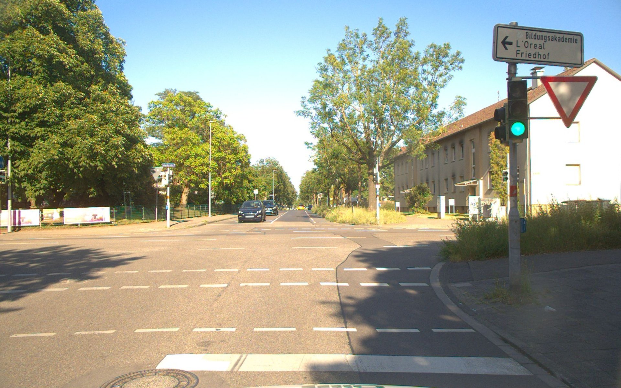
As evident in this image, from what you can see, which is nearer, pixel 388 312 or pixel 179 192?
pixel 388 312

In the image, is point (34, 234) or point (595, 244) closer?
point (595, 244)

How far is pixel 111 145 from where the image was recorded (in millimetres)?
27149

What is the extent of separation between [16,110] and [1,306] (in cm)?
2267

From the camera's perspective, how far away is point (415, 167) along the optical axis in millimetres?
60638

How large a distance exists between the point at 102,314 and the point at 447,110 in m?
32.0

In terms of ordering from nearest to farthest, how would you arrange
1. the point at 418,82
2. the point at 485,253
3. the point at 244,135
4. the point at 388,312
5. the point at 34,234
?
the point at 388,312 → the point at 485,253 → the point at 34,234 → the point at 418,82 → the point at 244,135

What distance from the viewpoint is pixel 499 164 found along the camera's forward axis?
31.7 metres

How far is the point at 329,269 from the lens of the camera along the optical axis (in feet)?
36.7

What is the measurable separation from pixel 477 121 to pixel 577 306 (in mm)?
38819

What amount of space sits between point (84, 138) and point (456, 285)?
950 inches

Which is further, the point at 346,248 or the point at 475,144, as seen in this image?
the point at 475,144

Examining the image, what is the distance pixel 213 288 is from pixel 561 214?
9280mm

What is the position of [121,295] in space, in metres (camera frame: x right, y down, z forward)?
(-3.15, 1.62, 8.48)

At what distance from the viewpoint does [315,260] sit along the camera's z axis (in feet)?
41.6

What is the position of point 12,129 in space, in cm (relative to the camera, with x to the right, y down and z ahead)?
(-1574, -304, 2708)

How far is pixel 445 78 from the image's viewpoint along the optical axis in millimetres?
34878

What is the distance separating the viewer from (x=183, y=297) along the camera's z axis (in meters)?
8.11

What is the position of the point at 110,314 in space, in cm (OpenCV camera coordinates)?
(-279, 160, 711)

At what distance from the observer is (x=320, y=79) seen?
3714 centimetres

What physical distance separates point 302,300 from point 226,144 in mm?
43454

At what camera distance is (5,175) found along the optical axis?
2600cm

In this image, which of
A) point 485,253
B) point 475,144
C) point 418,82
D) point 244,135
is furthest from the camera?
point 244,135
